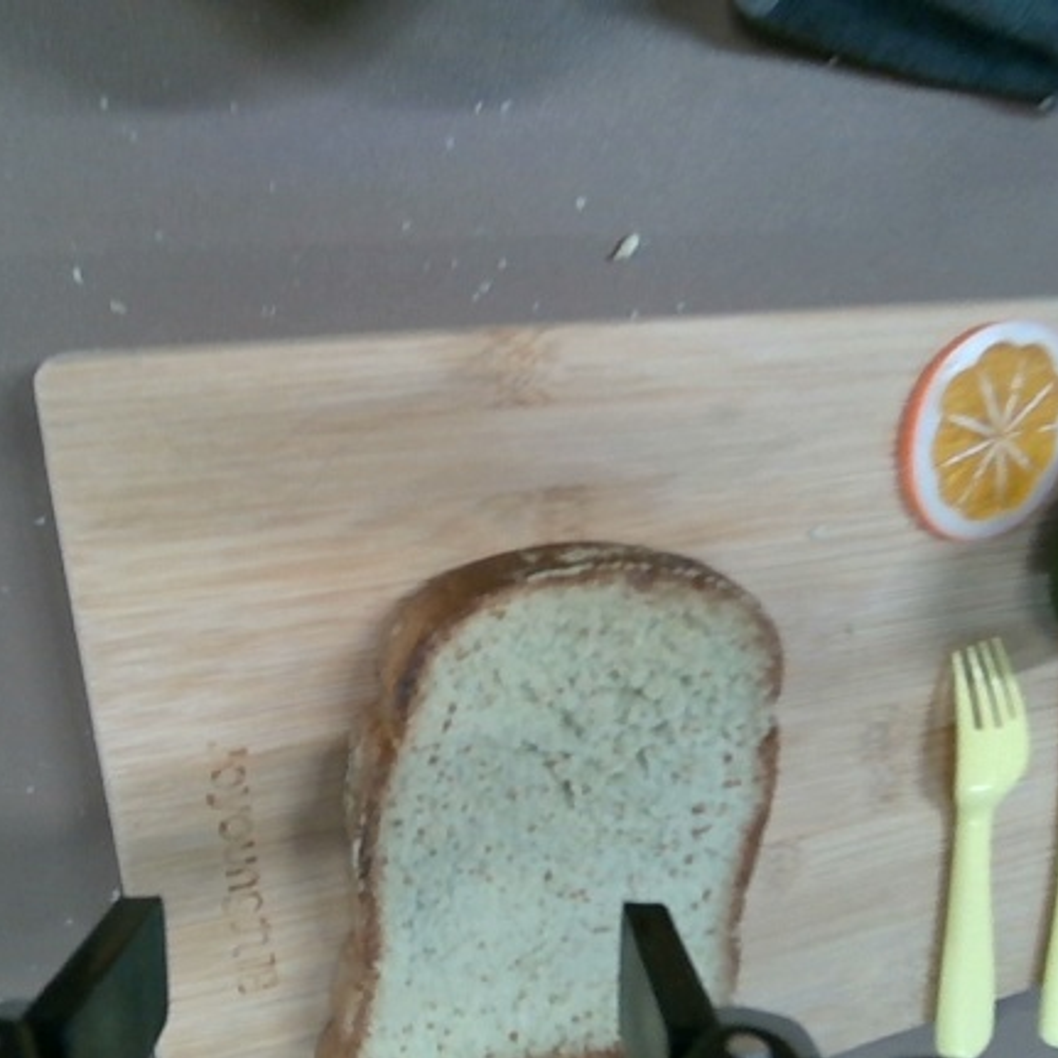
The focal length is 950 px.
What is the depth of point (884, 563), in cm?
25.6
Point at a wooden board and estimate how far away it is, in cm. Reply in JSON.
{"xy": [251, 497], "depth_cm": 19.9}
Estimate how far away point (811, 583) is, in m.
0.251
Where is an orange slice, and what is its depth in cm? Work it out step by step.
Location: (992, 411)
Endpoints: (943, 533), (1033, 323)
Size in pixels = sqrt((1033 - 943)**2 + (533 - 323)**2) = 228 px
Actual size ~ 5.8 cm
Distance from the camera = focal length * actual size / size in pixels = 950 * 5.8 / 228 = 24.2 cm
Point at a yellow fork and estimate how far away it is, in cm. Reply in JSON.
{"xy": [988, 700], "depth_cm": 27.2}
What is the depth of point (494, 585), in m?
0.210
